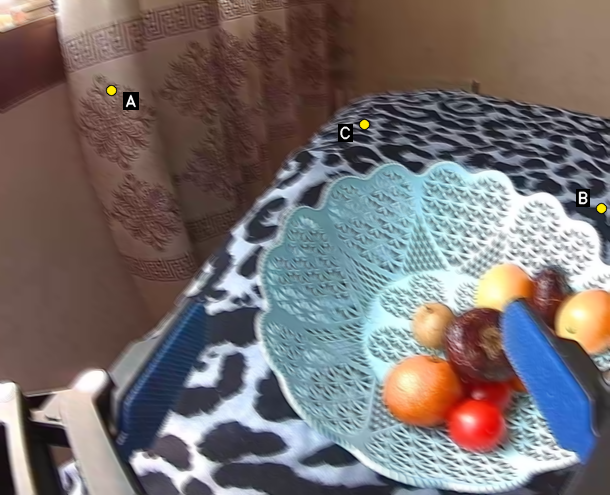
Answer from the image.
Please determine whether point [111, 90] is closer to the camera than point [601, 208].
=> No
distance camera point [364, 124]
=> About 41.3 centimeters
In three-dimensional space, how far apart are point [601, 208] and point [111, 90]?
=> About 62.8 centimeters
